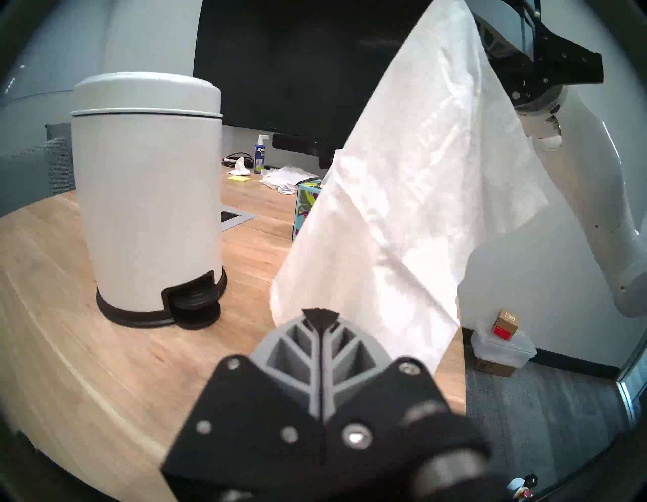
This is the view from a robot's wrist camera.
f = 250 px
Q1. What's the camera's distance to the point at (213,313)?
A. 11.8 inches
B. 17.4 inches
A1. A

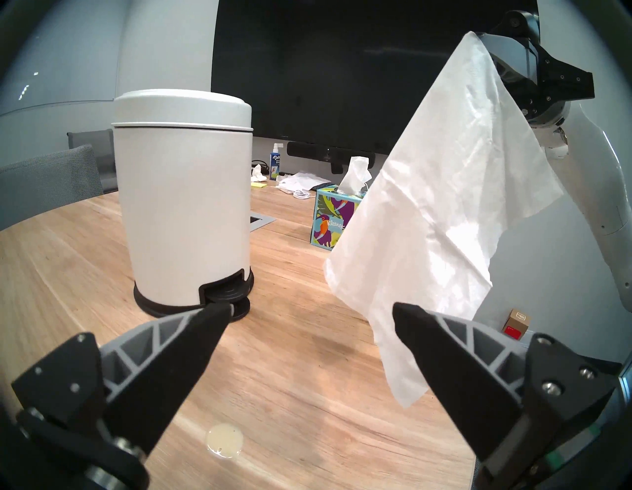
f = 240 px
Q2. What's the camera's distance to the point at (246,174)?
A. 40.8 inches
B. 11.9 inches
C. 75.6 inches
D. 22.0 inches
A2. B

